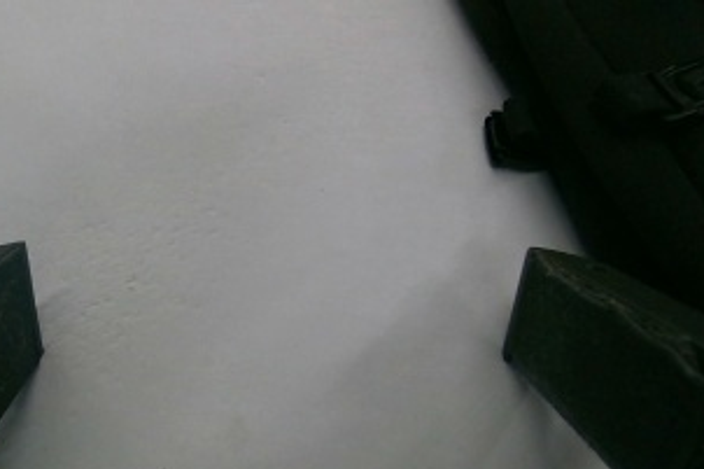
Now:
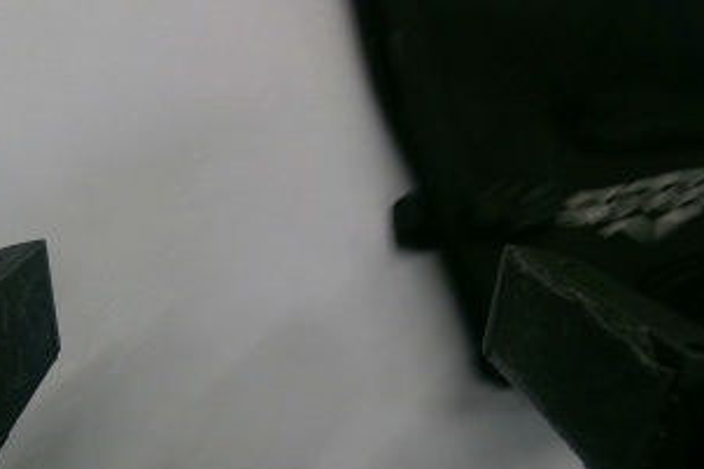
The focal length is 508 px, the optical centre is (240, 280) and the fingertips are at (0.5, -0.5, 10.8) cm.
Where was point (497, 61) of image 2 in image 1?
out of view
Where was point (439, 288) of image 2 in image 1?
[552, 209]
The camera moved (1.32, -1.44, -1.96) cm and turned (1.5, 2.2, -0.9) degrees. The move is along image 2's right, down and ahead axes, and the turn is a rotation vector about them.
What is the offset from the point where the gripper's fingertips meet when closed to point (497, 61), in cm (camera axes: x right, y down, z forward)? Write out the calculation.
In image 1: out of view, so can't triangulate
Depth by eye ~ 17.3 cm
Right of the camera ~ 8.9 cm
Down from the camera ~ -7.5 cm
From the fingertips = (right, down, depth) - fingertips = (8.9, -7.5, 17.3) - (0.5, -0.5, 10.8) = (8.4, -7.0, 6.5) cm
Would the fingertips close on that exact spot? no
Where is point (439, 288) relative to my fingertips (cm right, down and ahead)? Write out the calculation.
In image 1: (552, 209)
Lens distortion: small
With the camera's turn undone = (552, 209) rotated by (-1.5, -2.2, 0.9) degrees = (526, 229)
Disparity in x = 526 - 439 = 87 px
Pixels from centre = 526 - 240 = 286 px
Depth = (focal length * move right - pixels from centre * move ahead) / disparity = (508 * 1.32 - 286 * (-1.96)) / 87 = (670.56 - (-560.56)) / 87 = 1231.12 / 87 = 14.2 cm
Right of the camera = (x - centre x) * depth / focal length = (439 - 240) * 14.2 / 508 = 5.6 cm
Down from the camera = (y - centre y) * depth / focal length = (288 - 280) * 14.2 / 508 = 0.2 cm
From the fingertips = (right, down, depth) - fingertips = (5.6, 0.2, 14.2) - (0.5, -0.5, 10.8) = (5.1, 0.7, 3.4) cm
Would the fingertips close on that exact spot? no
